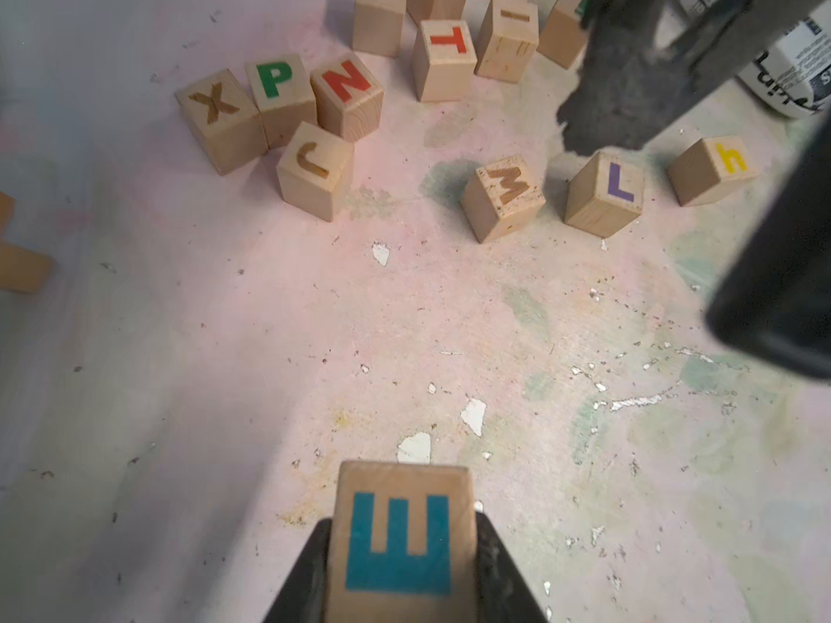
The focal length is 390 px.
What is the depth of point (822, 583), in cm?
20.3
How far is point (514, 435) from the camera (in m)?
0.198
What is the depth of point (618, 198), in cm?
21.3
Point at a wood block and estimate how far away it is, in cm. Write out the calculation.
Location: (403, 523)
Edges: (329, 542), (476, 542)
Size in pixels = 476 − 329 = 147 px
True size ≈ 2.9 cm
Depth = focal length × true size ÷ size in pixels = 390 × 2.9 ÷ 147 = 7.7 cm
